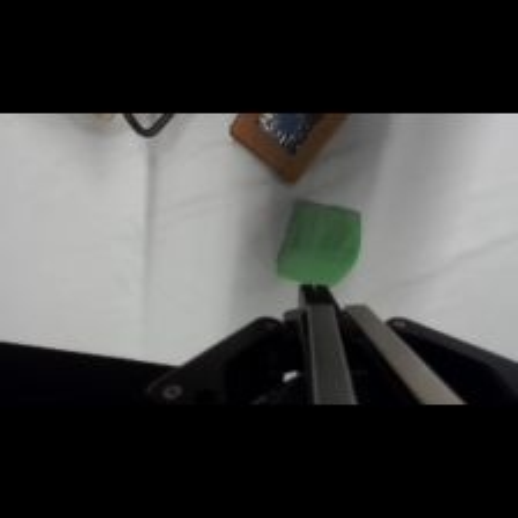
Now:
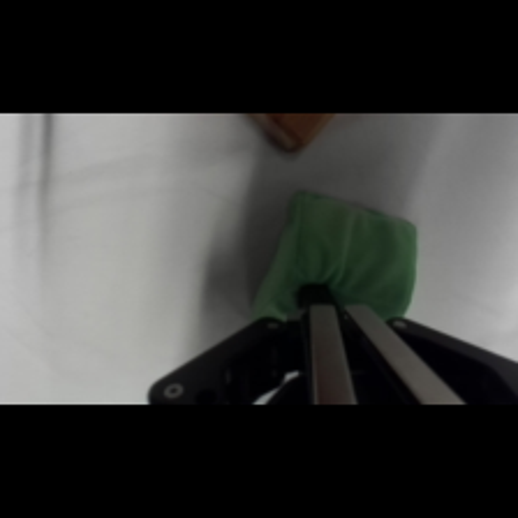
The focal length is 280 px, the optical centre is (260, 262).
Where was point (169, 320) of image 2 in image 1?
[231, 274]
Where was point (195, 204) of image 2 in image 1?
[242, 212]
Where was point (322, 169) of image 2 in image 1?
[306, 189]
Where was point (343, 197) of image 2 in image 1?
[319, 203]
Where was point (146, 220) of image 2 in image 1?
[218, 222]
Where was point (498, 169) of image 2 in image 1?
[406, 180]
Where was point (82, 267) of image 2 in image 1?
[187, 248]
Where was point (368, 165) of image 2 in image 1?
[331, 185]
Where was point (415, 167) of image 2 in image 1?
[357, 183]
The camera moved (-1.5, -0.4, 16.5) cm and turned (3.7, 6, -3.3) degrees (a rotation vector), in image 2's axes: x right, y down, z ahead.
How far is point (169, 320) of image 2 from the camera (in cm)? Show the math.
In image 1: (231, 274)
Lens distortion: small
Without the rotation = (231, 274) rotated by (-3.7, -6, 3.3) degrees = (200, 290)
Disparity in x = 200 - 169 = 31 px
Pixels from centre = 200 - 260 = -60 px
Depth = (focal length * move right - pixels from centre * move ahead) / disparity = (280 * (-1.5) - (-60) * 16.5) / 31 = (-420 - (-990)) / 31 = 570 / 31 = 18.4 cm
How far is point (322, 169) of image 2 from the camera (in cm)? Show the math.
In image 1: (306, 189)
Lens distortion: small
Without the rotation = (306, 189) rotated by (-3.7, -6, 3.3) degrees = (279, 211)
Disparity in x = 279 - 322 = -43 px
Pixels from centre = 279 - 260 = 19 px
Depth = (focal length * move right - pixels from centre * move ahead) / disparity = (280 * (-1.5) - 19 * 16.5) / (-43) = (-420 - 313.5) / (-43) = -733.5 / (-43) = 17.1 cm
